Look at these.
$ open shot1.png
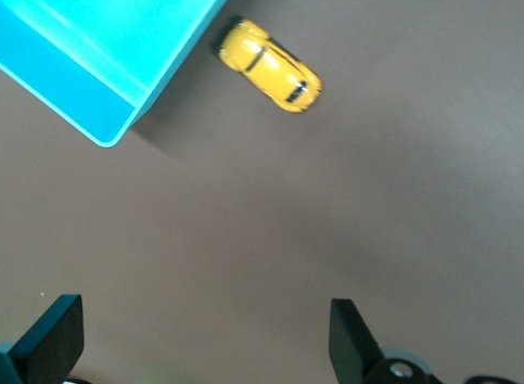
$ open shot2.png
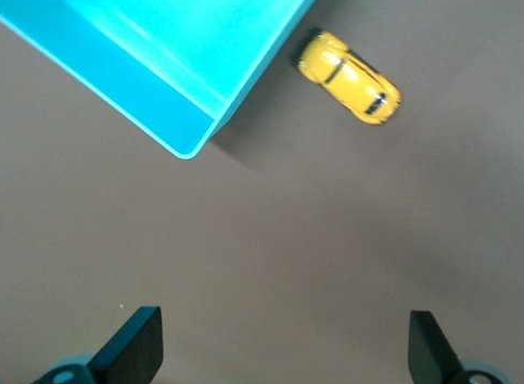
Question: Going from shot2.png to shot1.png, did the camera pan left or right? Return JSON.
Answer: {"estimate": "right"}

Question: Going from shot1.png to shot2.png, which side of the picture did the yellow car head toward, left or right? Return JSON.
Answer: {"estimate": "right"}

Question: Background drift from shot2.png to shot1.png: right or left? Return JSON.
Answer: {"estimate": "left"}

